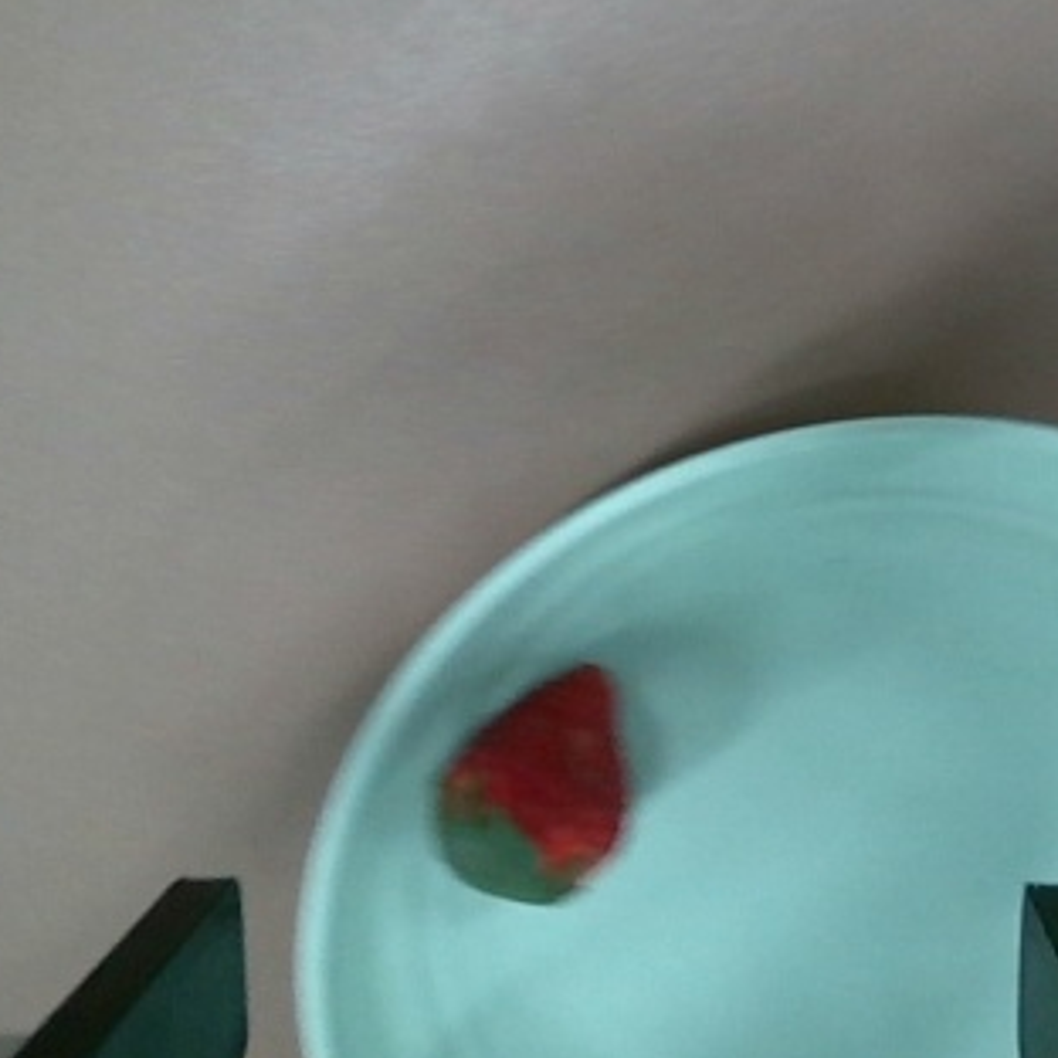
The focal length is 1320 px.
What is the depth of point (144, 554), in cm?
22.3
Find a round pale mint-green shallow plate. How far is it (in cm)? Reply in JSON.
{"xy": [937, 662], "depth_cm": 22.7}
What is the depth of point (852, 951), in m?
0.240
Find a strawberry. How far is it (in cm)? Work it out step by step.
Location: (530, 798)
Edges: (532, 690), (532, 900)
Size in pixels = 900 − 690 = 210 px
Actual size ≈ 3.3 cm
Distance = focal length × actual size / size in pixels = 1320 × 3.3 / 210 = 20.7 cm
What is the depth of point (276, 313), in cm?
21.4
